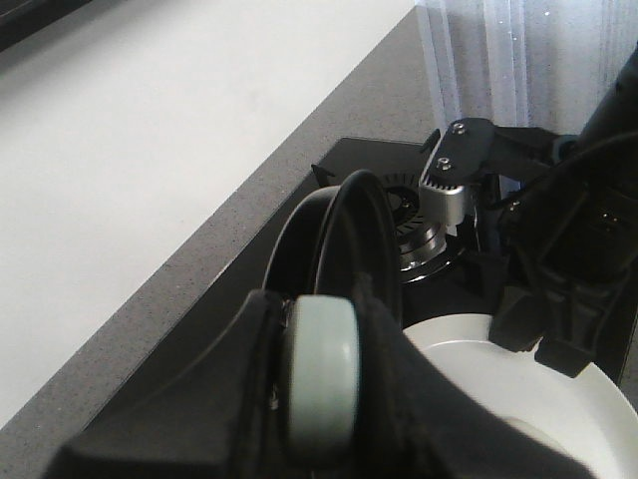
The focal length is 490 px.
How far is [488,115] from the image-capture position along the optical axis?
69.0 cm

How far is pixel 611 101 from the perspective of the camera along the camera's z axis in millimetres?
242

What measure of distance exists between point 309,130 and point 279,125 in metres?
0.069

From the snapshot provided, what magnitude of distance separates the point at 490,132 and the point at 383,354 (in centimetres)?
28.3

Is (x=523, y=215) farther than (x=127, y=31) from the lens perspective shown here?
No

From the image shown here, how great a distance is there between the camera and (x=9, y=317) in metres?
0.494

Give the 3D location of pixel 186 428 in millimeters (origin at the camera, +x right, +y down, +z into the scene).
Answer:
(-17, 27, 63)

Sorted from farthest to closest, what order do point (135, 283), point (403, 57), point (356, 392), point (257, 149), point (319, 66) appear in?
point (403, 57) → point (319, 66) → point (257, 149) → point (135, 283) → point (356, 392)

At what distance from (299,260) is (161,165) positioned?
484 mm

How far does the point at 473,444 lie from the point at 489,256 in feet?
1.464

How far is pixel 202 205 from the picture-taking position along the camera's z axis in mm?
670

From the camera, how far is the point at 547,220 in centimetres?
27.8

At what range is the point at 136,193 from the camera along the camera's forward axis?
1.906ft

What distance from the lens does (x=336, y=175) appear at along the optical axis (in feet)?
2.251

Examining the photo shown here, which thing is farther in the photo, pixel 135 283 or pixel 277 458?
pixel 135 283

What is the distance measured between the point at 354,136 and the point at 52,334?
1.569ft

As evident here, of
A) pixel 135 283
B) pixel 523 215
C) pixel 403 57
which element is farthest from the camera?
pixel 403 57

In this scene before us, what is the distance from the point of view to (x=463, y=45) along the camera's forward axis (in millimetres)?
900

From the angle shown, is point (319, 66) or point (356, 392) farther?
point (319, 66)

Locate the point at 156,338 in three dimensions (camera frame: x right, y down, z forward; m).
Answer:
(-0.186, 0.138, 0.558)

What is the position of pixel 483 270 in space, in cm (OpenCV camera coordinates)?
(15.9, 5.2, 47.4)

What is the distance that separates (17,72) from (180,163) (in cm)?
20.9

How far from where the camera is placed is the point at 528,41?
2.622 ft
